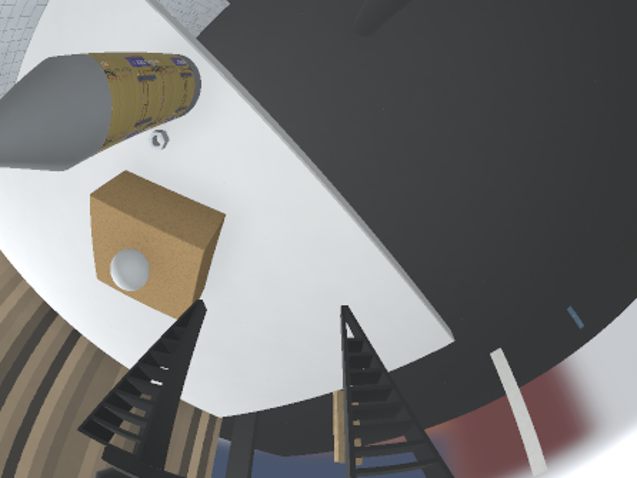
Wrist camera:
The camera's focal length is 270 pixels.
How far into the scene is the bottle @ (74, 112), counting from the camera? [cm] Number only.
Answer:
8.2
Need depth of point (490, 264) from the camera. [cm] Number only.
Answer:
143.7
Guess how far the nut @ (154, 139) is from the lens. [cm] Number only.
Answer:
23.6
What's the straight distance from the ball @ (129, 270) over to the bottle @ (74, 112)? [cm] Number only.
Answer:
16.5
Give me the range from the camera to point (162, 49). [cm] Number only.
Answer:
18.7
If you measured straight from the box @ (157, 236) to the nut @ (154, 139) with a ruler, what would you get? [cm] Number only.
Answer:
10.5
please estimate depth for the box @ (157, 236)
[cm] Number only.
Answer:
22.6
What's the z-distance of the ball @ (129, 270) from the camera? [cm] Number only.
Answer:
20.7
